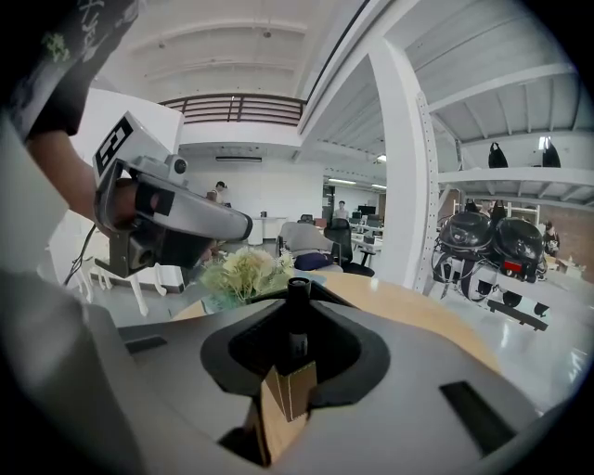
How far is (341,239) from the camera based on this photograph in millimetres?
1957

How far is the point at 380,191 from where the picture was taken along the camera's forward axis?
4901 millimetres

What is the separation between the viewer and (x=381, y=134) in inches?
87.36

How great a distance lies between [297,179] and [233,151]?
197.0 centimetres

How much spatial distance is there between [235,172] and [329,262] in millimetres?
3671

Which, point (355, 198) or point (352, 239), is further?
point (355, 198)

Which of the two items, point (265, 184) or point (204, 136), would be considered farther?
point (265, 184)

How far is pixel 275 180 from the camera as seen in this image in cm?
381.0

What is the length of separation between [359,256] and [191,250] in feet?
9.396

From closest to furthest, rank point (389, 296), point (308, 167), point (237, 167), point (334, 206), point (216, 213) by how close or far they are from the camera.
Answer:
point (216, 213) → point (389, 296) → point (237, 167) → point (308, 167) → point (334, 206)

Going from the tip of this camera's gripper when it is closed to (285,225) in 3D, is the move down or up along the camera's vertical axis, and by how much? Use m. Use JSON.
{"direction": "up", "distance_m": 0.183}

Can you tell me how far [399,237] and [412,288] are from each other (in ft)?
1.097

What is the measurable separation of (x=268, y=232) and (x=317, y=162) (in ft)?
8.561

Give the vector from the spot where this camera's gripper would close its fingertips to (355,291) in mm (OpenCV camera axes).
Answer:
(159, 95, 233)

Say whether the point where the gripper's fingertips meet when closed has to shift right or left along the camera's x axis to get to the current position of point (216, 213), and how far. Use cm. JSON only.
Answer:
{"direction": "left", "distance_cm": 5.9}

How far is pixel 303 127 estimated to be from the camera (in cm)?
238.8

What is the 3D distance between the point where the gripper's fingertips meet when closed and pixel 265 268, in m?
0.170

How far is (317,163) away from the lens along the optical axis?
4034 mm

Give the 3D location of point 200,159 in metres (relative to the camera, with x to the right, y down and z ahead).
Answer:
(-2.731, -2.158, 3.188)

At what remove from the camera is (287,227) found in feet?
5.867

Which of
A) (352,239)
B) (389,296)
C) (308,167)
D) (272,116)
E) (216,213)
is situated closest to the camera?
(216,213)

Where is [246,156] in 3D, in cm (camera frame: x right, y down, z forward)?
(-141.3, -217.3, 340.6)

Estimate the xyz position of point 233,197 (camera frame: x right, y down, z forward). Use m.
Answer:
(-1.793, -1.071, 3.611)

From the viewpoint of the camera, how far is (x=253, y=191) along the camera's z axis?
3.718m

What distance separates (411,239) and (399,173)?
384 mm

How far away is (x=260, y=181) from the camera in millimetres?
3715

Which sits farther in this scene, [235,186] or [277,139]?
[235,186]
